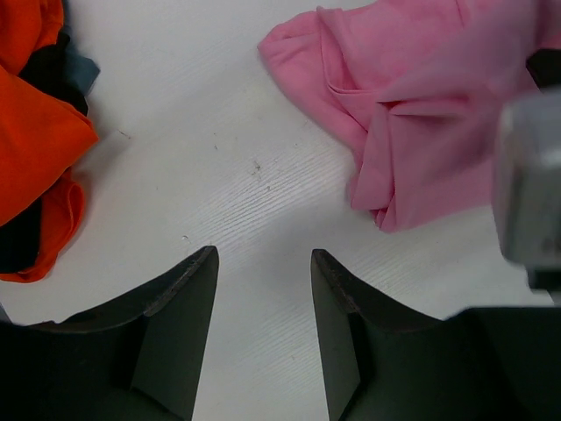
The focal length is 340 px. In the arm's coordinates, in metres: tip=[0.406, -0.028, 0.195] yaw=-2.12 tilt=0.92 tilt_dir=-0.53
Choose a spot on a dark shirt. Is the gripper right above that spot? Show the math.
Dark shirt: at (54, 68)
Spot straight below the gripper: (276, 241)
Error right in the picture ≈ -0.190 m
Error up in the picture ≈ 0.148 m
Picture right, in the arm's axes = (cos(yaw), sin(yaw)) = (cos(-2.12), sin(-2.12)) = (-0.522, -0.853)
Picture up, in the arm's axes = (-sin(yaw), cos(yaw)) = (0.853, -0.522)
Move = error right · picture right + error up · picture up = -0.190 · (-0.522, -0.853) + 0.148 · (0.853, -0.522) = (0.225, 0.085) m
Target = tip + move = (0.406, -0.028) + (0.225, 0.085) = (0.631, 0.057) m
Distance to move = √(0.225² + 0.085²) = 0.241 m
Lined up (within 0.02 m)? 0.241 ≥ 0.02, so no
